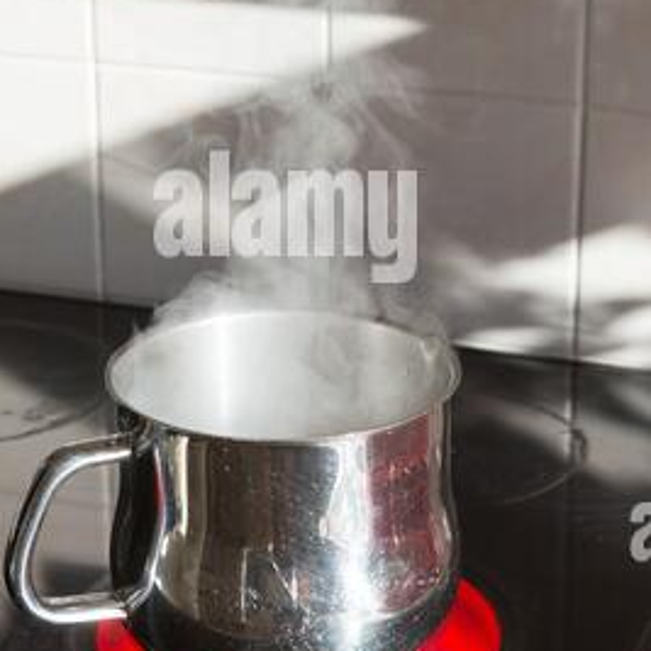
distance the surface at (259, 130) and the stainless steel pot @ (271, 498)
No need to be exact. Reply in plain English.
Going straight from the surface at (259, 130) to the stainless steel pot @ (271, 498) covers 0.5 meters.
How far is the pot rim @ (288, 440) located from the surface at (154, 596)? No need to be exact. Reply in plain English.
The real-world distance between the pot rim @ (288, 440) and the surface at (154, 596) is approximately 0.1 meters.
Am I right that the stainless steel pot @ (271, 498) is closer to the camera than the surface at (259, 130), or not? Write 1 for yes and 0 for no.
1
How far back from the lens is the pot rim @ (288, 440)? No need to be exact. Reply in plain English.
The depth of the pot rim @ (288, 440) is 1.3 meters.
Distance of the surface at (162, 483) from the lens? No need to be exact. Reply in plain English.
The distance between the lens and the surface at (162, 483) is 1.3 meters.
